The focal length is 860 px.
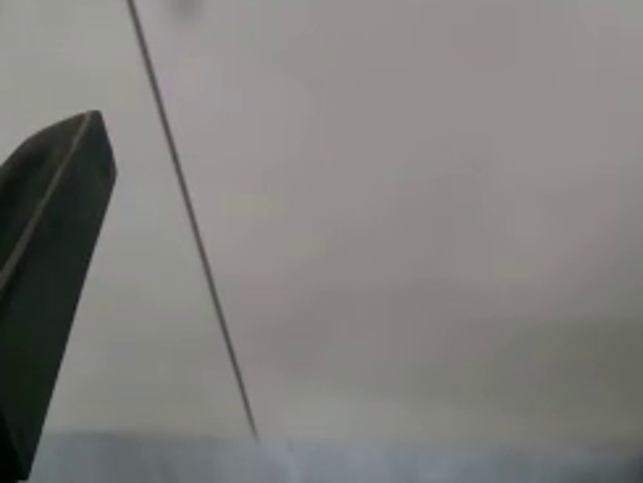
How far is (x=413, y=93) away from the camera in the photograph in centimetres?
35.1

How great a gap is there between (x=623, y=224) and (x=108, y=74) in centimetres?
25.3

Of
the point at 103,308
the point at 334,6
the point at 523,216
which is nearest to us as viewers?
the point at 334,6

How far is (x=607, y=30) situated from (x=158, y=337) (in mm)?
346

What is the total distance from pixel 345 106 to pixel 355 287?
0.486ft

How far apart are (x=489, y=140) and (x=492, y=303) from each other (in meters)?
0.141

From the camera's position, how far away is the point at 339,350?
549 millimetres

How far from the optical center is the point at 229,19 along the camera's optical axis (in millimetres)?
327

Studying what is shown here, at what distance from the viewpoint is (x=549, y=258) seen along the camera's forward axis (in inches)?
17.48

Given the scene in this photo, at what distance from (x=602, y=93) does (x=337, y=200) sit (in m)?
0.138

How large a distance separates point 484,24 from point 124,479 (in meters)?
0.623

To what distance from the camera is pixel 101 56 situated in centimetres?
35.0

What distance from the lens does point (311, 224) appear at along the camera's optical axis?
0.437 meters

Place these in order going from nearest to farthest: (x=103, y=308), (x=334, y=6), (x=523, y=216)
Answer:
(x=334, y=6)
(x=523, y=216)
(x=103, y=308)

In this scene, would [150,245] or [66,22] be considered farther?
[150,245]

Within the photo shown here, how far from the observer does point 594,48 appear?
1.055 feet

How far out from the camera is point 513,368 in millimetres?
552

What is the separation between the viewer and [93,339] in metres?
0.561

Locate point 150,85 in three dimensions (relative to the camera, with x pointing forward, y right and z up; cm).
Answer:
(36.2, -7.2, 6.7)

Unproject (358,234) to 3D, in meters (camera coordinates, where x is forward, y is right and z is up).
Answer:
(0.440, 0.020, 0.004)

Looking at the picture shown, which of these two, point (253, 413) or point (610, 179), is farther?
point (253, 413)

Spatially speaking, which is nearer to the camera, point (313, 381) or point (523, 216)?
point (523, 216)

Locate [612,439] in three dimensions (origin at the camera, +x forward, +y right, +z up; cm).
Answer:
(63.8, 21.9, -14.8)
